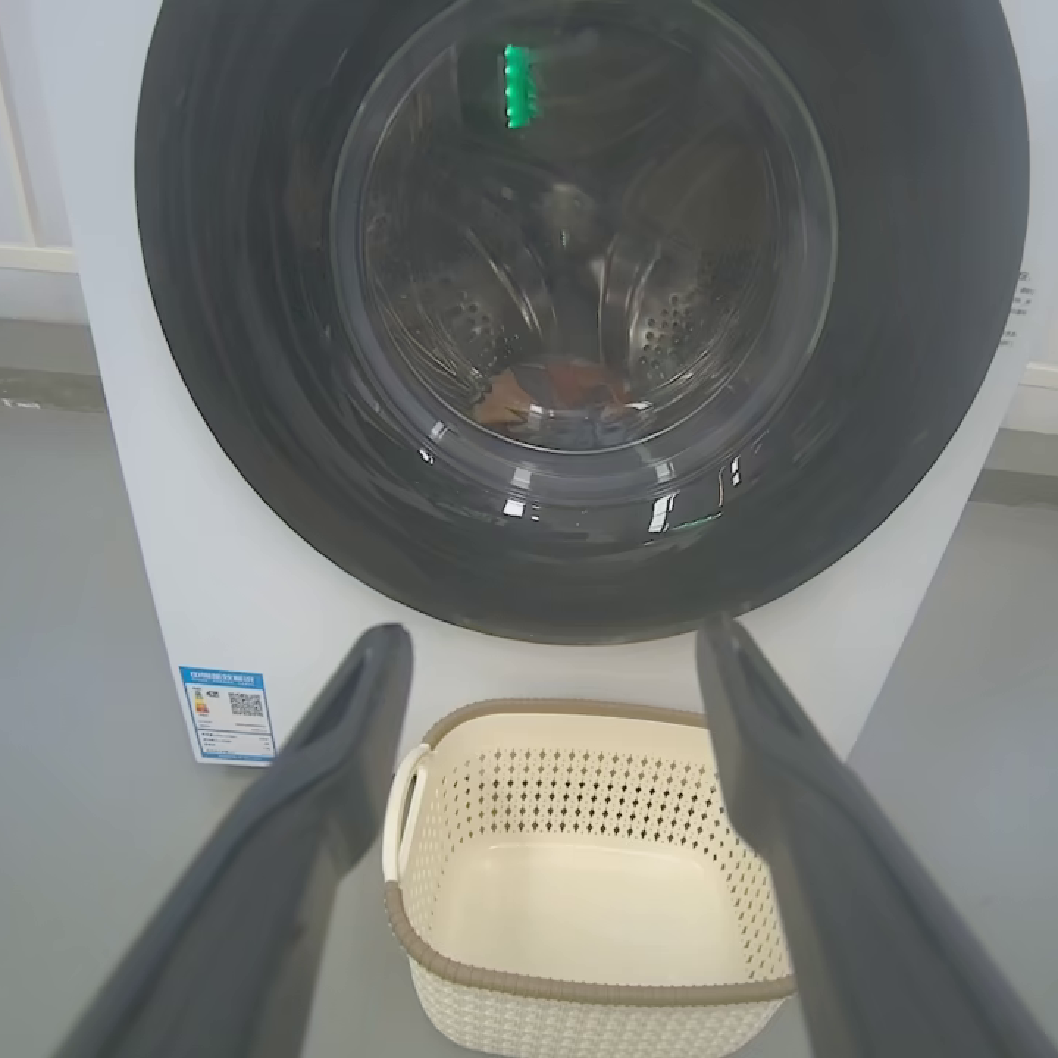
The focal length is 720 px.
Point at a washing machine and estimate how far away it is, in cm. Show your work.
Position in the image: (565, 274)
Endpoints: (103, 382), (1016, 382)
Apparent size = 1016 − 103 = 913 px
True size ≈ 57.3 cm
Distance from the camera = focal length × true size ÷ apparent size = 720 × 57.3 ÷ 913 = 45.2 cm
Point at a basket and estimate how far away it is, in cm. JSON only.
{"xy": [578, 883], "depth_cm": 57.6}
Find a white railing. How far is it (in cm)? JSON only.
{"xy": [16, 254], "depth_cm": 105.9}
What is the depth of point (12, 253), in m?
1.061
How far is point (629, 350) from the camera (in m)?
0.469
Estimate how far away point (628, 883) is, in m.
0.580
